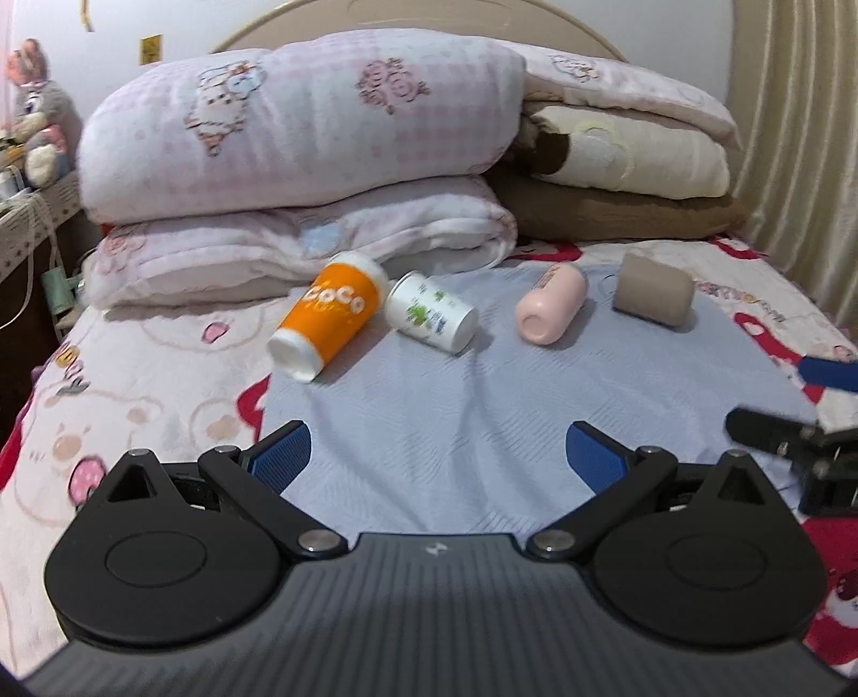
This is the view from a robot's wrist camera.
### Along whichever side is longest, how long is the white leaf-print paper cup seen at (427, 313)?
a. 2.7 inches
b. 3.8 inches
b.

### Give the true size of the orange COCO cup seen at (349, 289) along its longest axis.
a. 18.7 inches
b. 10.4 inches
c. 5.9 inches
c.

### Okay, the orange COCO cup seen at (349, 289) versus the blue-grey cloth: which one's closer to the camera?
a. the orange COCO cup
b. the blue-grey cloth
b.

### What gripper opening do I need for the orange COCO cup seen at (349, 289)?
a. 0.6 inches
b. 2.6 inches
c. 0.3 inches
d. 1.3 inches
b.

